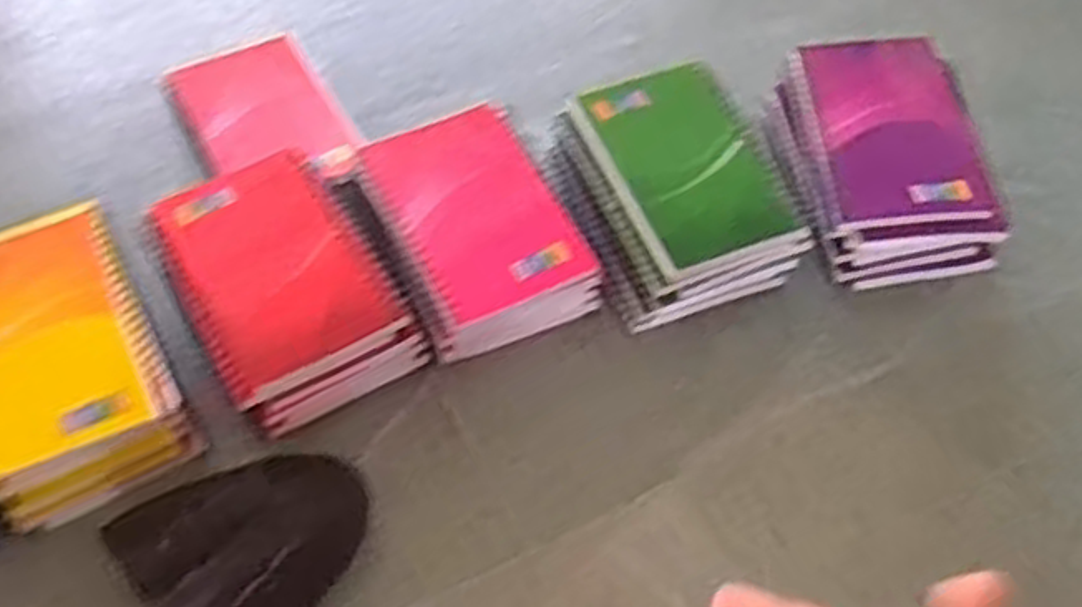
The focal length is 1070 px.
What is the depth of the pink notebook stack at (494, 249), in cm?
56.3
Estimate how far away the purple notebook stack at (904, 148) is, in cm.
59.2
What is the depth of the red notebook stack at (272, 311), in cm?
54.5
